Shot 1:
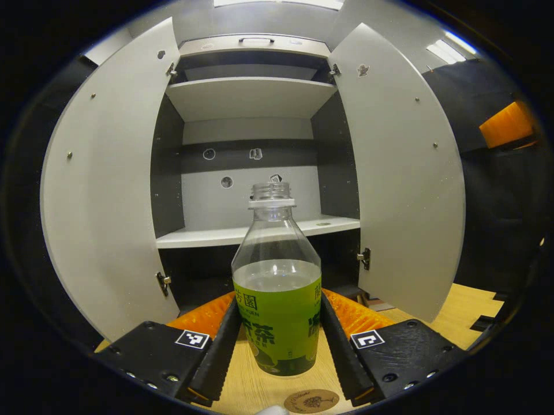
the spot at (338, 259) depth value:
51.1 cm
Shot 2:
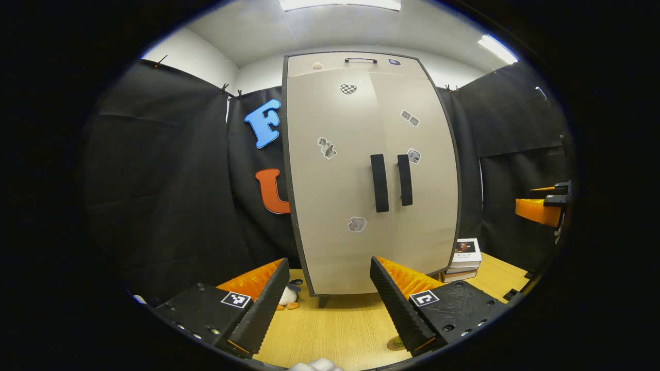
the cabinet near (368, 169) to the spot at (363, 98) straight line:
23.5 cm
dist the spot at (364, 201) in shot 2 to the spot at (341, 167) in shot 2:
11.1 cm
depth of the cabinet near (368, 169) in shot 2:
40.3 cm
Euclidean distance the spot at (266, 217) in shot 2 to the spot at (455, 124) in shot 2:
154.6 cm
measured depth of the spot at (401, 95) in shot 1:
20.8 cm
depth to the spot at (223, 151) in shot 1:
58.0 cm
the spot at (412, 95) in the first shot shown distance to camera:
18.4 cm
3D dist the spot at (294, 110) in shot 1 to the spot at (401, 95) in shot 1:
43.4 cm
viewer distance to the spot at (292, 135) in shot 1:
63.3 cm
